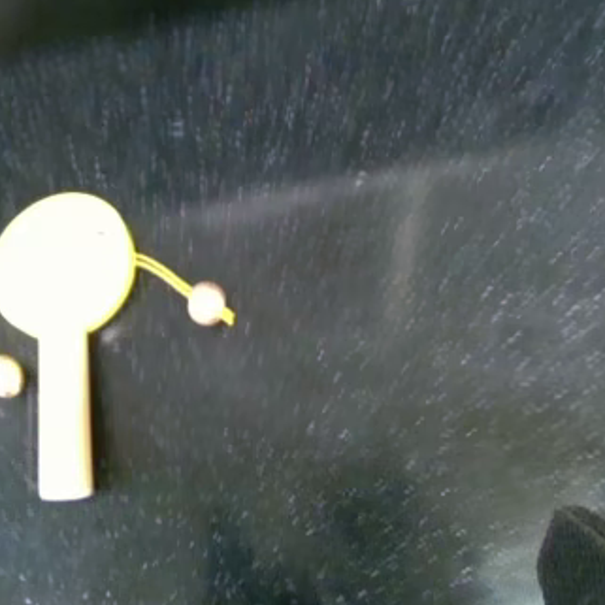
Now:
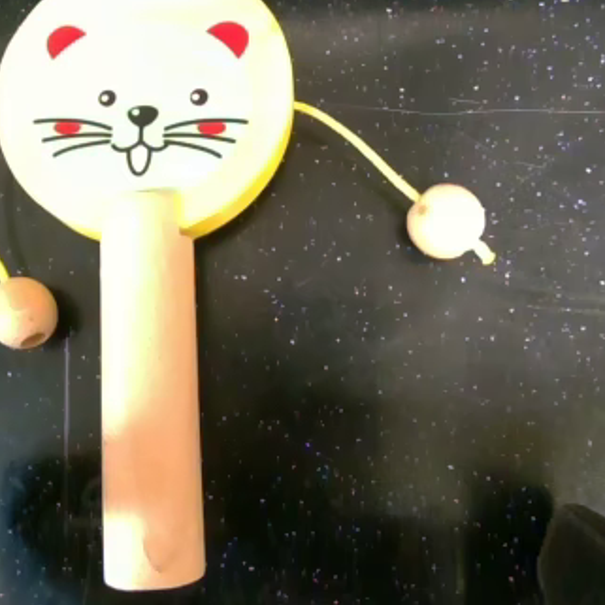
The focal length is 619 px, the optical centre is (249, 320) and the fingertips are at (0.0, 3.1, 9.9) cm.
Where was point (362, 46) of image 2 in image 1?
[170, 230]
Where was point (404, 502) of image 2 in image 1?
[203, 451]
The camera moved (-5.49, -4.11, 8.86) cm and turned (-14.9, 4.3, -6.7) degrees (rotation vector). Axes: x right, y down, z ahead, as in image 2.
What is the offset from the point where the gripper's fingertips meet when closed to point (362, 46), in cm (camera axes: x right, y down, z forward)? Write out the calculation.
Match in image 1: (170, 230)
Lens distortion: small
Without the rotation = (170, 230) rotated by (14.9, -4.3, 6.7) degrees = (136, 40)
Parallax in x = 136 − 362 = -226 px
Pixels from centre = 136 − 249 = -113 px
Depth = (focal length × move right − pixels from centre × move ahead) / parallax = (619 × (-5.49) − (-113) × 8.86) / (-226) = (-3398.31 − (-1001.18)) / (-226) = -2397.13 / (-226) = 10.6 cm
Right of the camera = (x − centre x) × depth / focal length = (362 − 249) × 10.6 / 619 = 1.9 cm
Down from the camera = (y − centre y) × depth / focal length = (46 − 320) × 10.6 / 619 = -4.7 cm
Offset = (right, down, depth) − fingertips = (1.9, -4.7, 10.6) − (0.0, 3.1, 9.9) = (1.9, -7.8, 0.7) cm
Between the fingers? no
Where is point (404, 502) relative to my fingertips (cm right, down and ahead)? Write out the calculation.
Match in image 1: (203, 451)
Lens distortion: small
Without the rotation = (203, 451) rotated by (14.9, -4.3, 6.7) degrees = (152, 280)
Parallax in x = 152 − 404 = -252 px
Pixels from centre = 152 − 249 = -97 px
Depth = (focal length × move right − pixels from centre × move ahead) / parallax = (619 × (-5.49) − (-97) × 8.86) / (-252) = (-3398.31 − (-859.42)) / (-252) = -2538.89 / (-252) = 10.1 cm
Right of the camera = (x − centre x) × depth / focal length = (404 − 249) × 10.1 / 619 = 2.5 cm
Down from the camera = (y − centre y) × depth / focal length = (502 − 320) × 10.1 / 619 = 3.0 cm
Offset = (right, down, depth) − fingertips = (2.5, 3.0, 10.1) − (0.0, 3.1, 9.9) = (2.5, -0.1, 0.2) cm
Between the fingers? maybe
